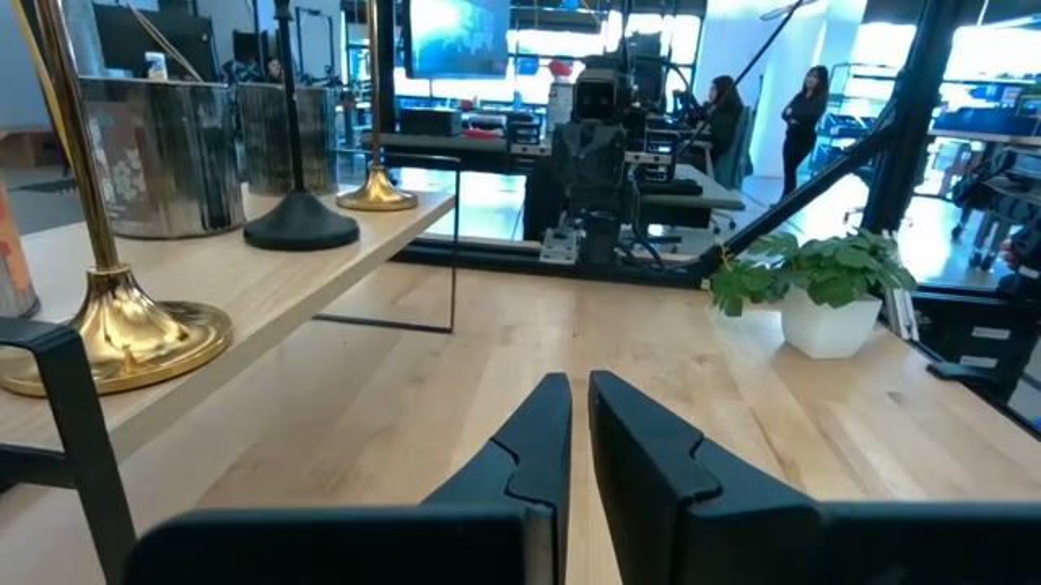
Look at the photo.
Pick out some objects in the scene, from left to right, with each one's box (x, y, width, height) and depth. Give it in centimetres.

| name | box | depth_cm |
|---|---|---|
| gold lamp base | [0, 265, 233, 131] | 16.9 |
| silver metal bucket | [0, 184, 39, 133] | 20.0 |
| wooden shelf | [0, 193, 454, 269] | 24.3 |
| silver metal bucket | [81, 78, 165, 161] | 29.7 |
| monitor screen | [94, 5, 126, 76] | 359.3 |
| silver metal bucket | [237, 83, 101, 112] | 43.5 |
| black lamp base | [244, 190, 115, 62] | 31.6 |
| gold lamp base | [337, 166, 81, 45] | 42.7 |
| monitor screen | [405, 0, 104, 78] | 107.8 |
| potted green plant | [711, 229, 205, 130] | 50.6 |

